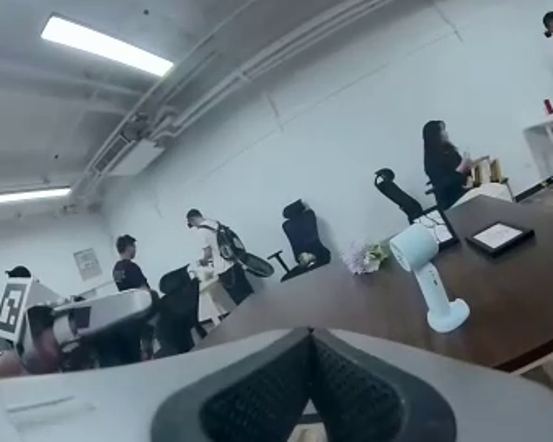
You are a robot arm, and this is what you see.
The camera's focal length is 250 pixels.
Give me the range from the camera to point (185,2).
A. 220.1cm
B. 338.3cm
A
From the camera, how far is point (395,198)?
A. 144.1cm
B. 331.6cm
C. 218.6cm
C
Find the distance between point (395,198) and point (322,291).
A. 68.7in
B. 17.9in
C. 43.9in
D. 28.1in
A
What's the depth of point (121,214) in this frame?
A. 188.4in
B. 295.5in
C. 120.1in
A
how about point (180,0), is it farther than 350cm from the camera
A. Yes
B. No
B
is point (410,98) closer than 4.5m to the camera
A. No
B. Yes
B
